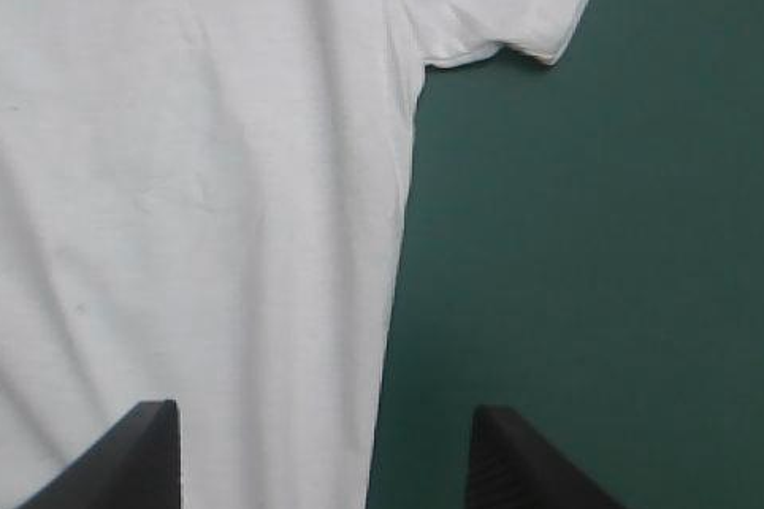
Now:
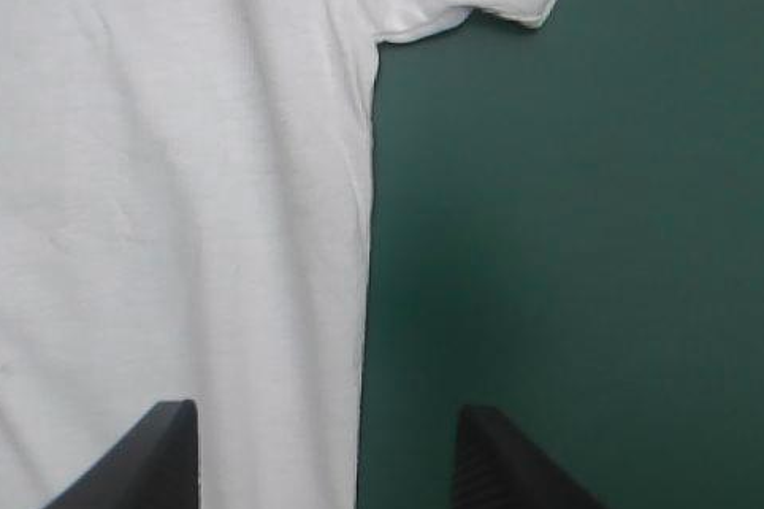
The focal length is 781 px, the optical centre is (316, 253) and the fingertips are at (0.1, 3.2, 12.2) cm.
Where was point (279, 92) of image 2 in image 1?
[343, 93]
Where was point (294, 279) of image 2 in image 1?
[339, 249]
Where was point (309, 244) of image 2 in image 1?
[356, 218]
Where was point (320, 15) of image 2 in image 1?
[383, 38]
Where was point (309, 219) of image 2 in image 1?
[359, 197]
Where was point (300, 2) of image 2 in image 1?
[367, 27]
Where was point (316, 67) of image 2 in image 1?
[375, 77]
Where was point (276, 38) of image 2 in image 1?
[345, 52]
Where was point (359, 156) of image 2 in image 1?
[403, 150]
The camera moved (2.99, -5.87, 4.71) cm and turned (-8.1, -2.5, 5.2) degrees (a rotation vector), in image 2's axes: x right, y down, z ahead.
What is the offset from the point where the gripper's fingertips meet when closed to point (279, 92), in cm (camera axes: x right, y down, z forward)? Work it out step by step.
In image 1: (343, 93)
Lens distortion: small
With the camera's turn undone = (343, 93) rotated by (8.1, 2.5, -5.2) degrees = (359, -30)
Shift in y = -30 - 92 = -122 px
Pixels from centre = -30 - 253 = -283 px
Depth = (focal length × move down - pixels from centre × move ahead) / shift = (781 × (-5.87) - (-283) × 4.71) / (-122) = (-4584.47 - (-1332.93)) / (-122) = -3251.54 / (-122) = 26.7 cm
Right of the camera = (x - centre x) × depth / focal length = (279 - 316) × 26.7 / 781 = -1.3 cm
Down from the camera = (y - centre y) × depth / focal length = (92 - 253) × 26.7 / 781 = -5.5 cm
Offset = (right, down, depth) - fingertips = (-1.3, -5.5, 26.7) - (0.1, 3.2, 12.2) = (-1.4, -8.7, 14.5) cm
Would closing now pinch that exact spot? no
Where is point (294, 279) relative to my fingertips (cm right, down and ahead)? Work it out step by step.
In image 1: (339, 249)
Lens distortion: small
With the camera's turn undone = (339, 249) rotated by (8.1, 2.5, -5.2) degrees = (368, 134)
Shift in y = 134 - 279 = -145 px
Pixels from centre = 134 - 253 = -119 px
Depth = (focal length × move down - pixels from centre × move ahead) / shift = (781 × (-5.87) - (-119) × 4.71) / (-145) = (-4584.47 - (-560.49)) / (-145) = -4023.98 / (-145) = 27.8 cm
Right of the camera = (x - centre x) × depth / focal length = (294 - 316) × 27.8 / 781 = -0.8 cm
Down from the camera = (y - centre y) × depth / focal length = (279 - 253) × 27.8 / 781 = 0.9 cm
Offset = (right, down, depth) - fingertips = (-0.8, 0.9, 27.8) - (0.1, 3.2, 12.2) = (-0.9, -2.3, 15.6) cm
Would closing now pinch that exact spot? no
